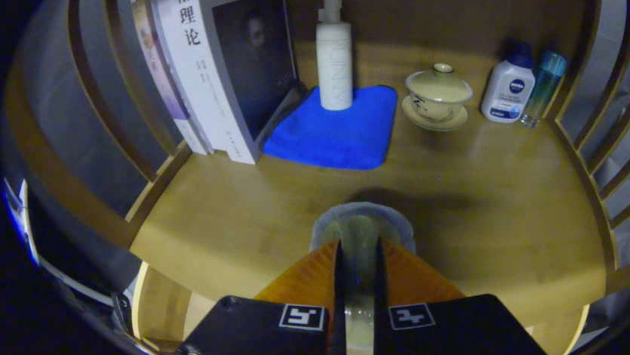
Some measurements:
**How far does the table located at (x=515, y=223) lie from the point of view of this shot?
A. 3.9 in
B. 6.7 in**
B

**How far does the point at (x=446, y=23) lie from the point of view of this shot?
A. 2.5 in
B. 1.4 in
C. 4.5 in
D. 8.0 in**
D

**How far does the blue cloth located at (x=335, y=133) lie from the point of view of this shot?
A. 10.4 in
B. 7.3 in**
A

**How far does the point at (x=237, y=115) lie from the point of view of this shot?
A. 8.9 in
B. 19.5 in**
A

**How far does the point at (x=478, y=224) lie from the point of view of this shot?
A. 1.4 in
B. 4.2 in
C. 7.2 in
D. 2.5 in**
C

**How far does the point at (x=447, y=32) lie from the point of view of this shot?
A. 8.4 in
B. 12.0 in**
A

